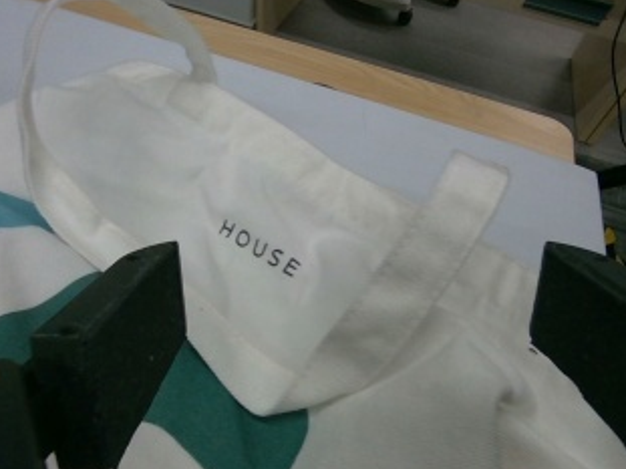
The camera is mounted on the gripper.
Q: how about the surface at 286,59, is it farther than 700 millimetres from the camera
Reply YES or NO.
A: NO
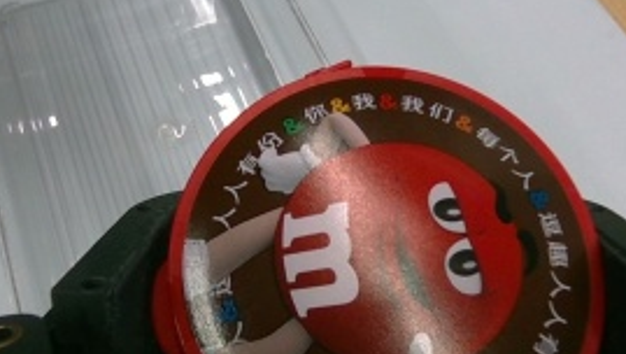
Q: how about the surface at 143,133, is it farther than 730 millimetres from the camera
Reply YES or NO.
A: NO
